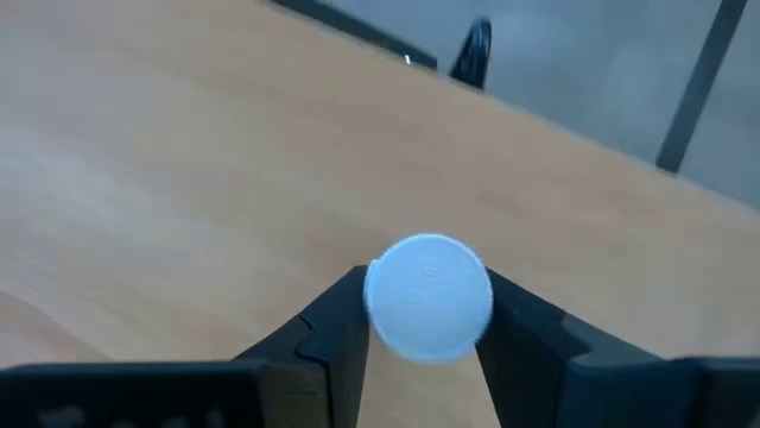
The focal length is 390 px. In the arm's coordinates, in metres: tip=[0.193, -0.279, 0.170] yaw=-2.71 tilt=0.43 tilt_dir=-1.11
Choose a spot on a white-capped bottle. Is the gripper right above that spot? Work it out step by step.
White-capped bottle: at (428, 297)
Spot straight below the gripper: (424, 280)
Gap right in the picture ≈ 0.000 m
Gap up in the picture ≈ -0.001 m
Picture right, in the arm's axes = (cos(yaw), sin(yaw)) = (cos(-2.71), sin(-2.71)) = (-0.908, -0.418)
Picture up, in the arm's axes = (-sin(yaw), cos(yaw)) = (0.418, -0.908)
Move = gap right · picture right + gap up · picture up = 0.000 · (-0.908, -0.418) + (-0.001) · (0.418, -0.908) = (0.000, 0.001) m
Goal = tip + move = (0.193, -0.279) + (0.000, 0.001) = (0.193, -0.278) m
Length of the move = √(0.000² + 0.001²) = 0.001 m
Lined up (within 0.02 m)? 0.001 < 0.02, so yes
